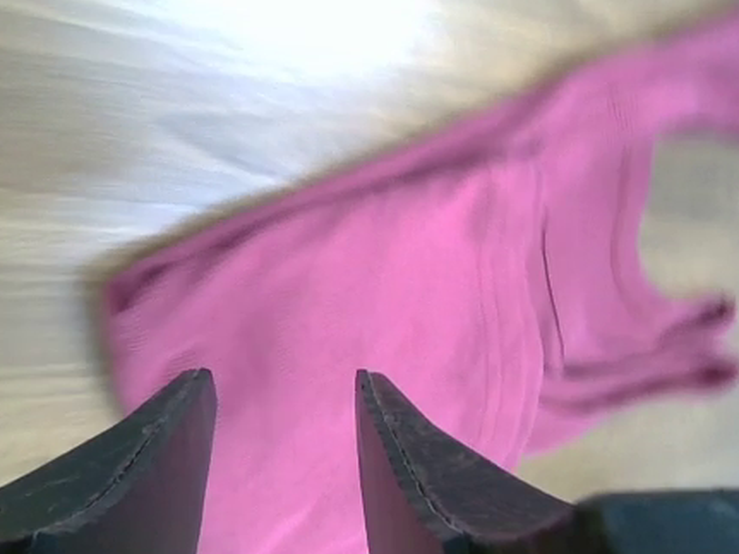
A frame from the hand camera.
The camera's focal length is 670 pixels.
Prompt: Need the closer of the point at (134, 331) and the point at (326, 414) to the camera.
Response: point at (134, 331)

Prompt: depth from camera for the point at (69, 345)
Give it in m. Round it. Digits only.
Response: 0.21

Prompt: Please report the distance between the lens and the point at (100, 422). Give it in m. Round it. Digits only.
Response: 0.22

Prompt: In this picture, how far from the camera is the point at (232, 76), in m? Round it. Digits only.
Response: 0.21

